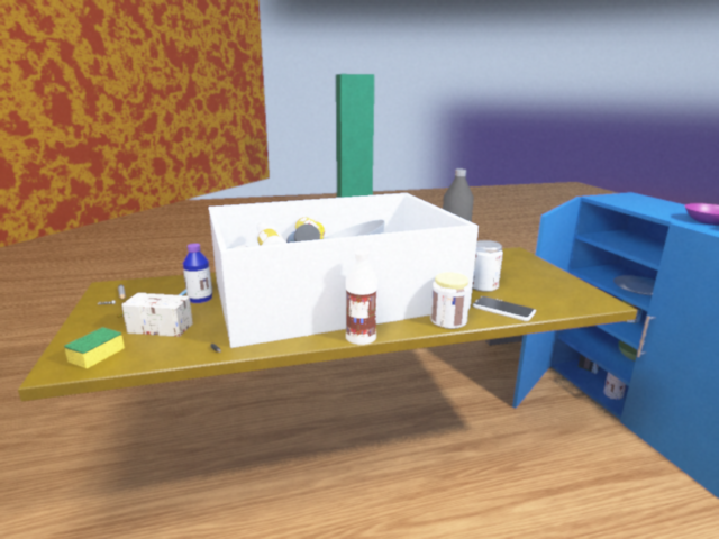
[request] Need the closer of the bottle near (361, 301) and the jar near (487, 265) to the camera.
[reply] the bottle
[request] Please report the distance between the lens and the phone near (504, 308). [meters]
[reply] 1.20m
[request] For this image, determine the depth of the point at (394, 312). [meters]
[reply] 1.14m
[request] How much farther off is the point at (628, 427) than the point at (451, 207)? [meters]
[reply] 0.39m
